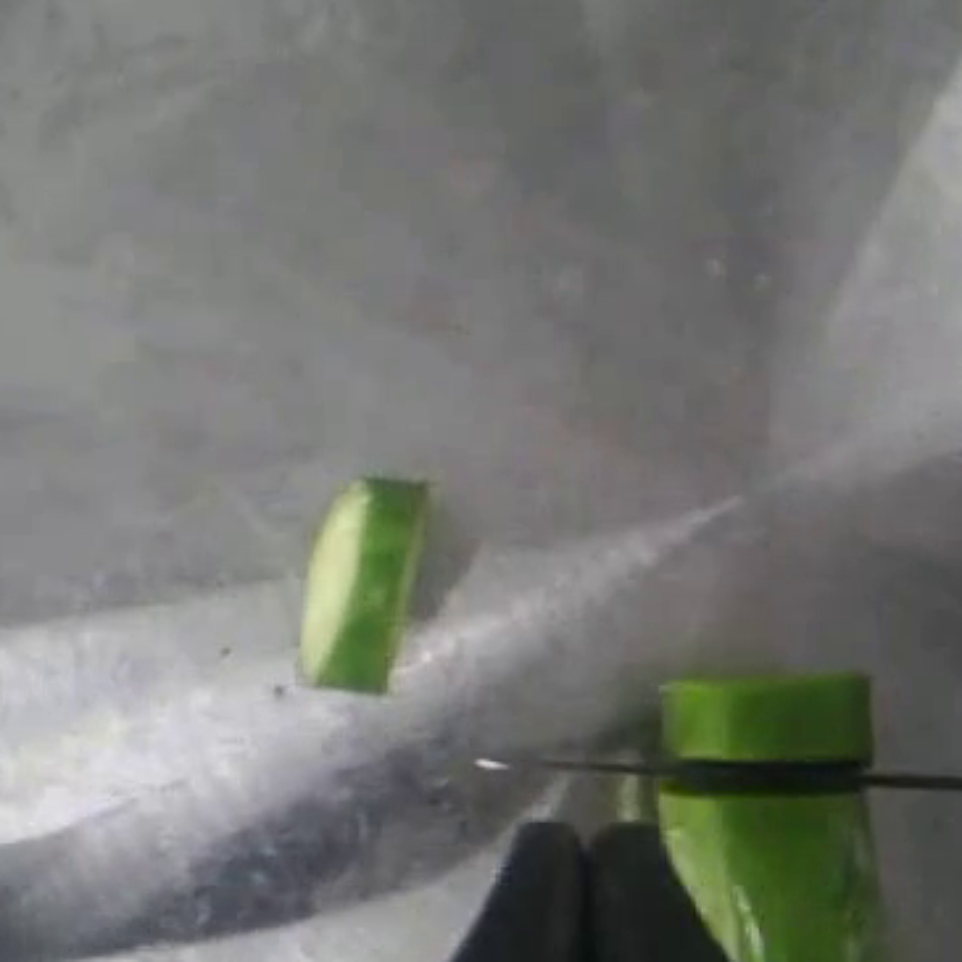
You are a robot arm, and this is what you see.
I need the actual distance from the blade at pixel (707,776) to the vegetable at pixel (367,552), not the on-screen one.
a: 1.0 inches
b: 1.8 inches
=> b
